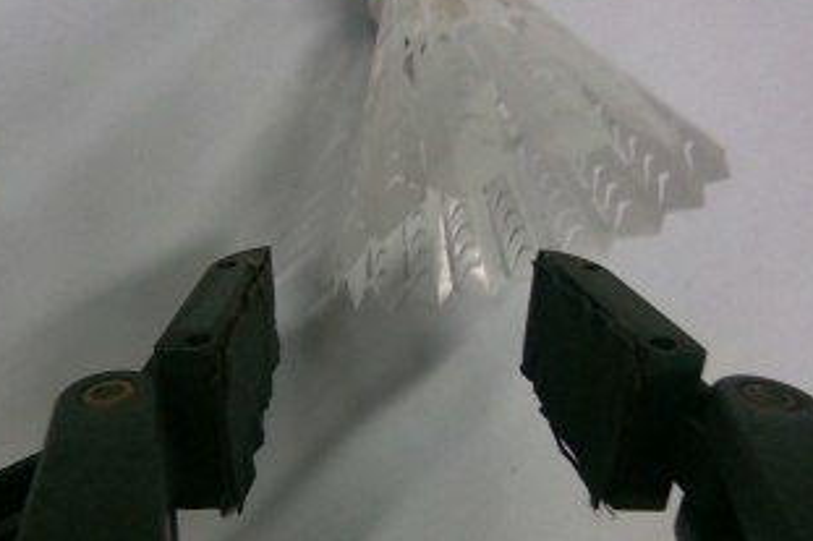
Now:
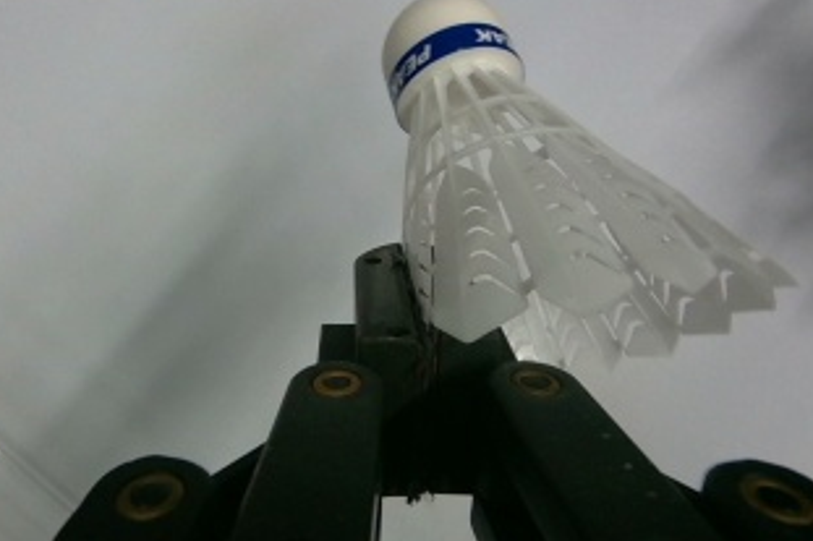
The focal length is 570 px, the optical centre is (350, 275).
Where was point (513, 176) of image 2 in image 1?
moved
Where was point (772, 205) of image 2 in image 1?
out of view
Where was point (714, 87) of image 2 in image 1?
out of view
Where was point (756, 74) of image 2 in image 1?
out of view
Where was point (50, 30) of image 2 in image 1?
out of view
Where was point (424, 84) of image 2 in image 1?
moved
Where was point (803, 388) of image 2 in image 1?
out of view
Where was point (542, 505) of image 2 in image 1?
on the gripper
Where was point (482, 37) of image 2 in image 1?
moved
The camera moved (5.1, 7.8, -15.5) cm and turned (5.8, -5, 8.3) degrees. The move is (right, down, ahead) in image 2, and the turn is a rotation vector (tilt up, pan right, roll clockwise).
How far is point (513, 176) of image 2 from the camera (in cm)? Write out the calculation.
Match in image 1: it moved, so can't triangulate
Depth by eye: about 8.8 cm
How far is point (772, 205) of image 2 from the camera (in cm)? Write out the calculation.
Match in image 1: out of view, so can't triangulate
Depth by eye: about 28.1 cm
